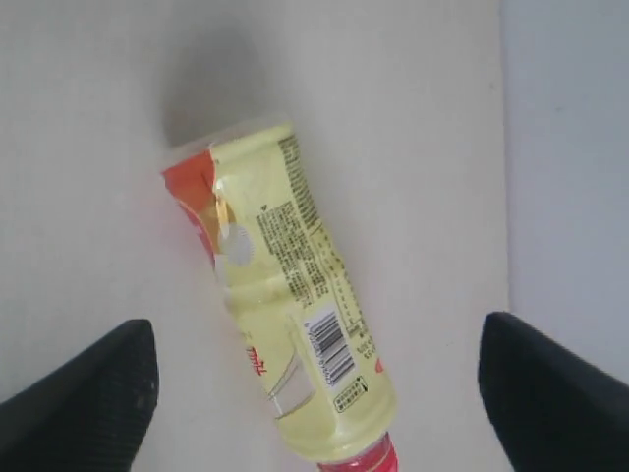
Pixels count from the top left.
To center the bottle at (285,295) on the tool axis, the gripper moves 0.013m left and 0.034m down.
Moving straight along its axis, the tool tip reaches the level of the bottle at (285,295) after 0.088m.
